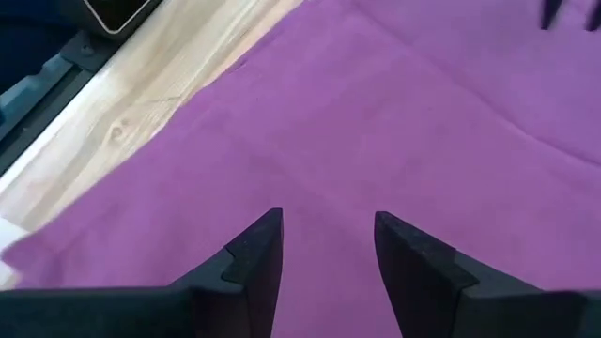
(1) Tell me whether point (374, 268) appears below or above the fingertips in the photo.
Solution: Below
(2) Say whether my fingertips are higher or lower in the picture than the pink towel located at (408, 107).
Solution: Lower
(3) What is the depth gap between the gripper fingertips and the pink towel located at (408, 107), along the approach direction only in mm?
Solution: 85 mm
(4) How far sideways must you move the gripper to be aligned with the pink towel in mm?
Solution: Right by 52 mm
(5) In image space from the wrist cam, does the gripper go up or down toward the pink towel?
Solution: Up
